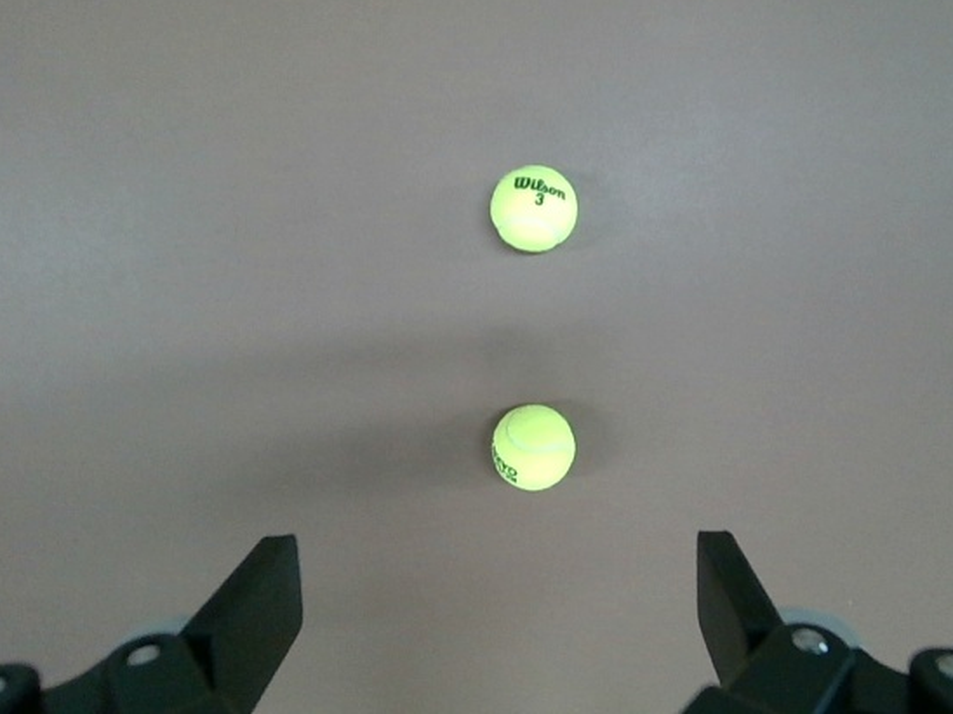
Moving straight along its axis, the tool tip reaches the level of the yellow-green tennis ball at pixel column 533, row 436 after 35 cm.
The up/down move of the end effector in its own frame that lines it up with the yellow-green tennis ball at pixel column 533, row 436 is 9 cm down.
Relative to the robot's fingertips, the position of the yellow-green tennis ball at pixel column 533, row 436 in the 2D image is higher.
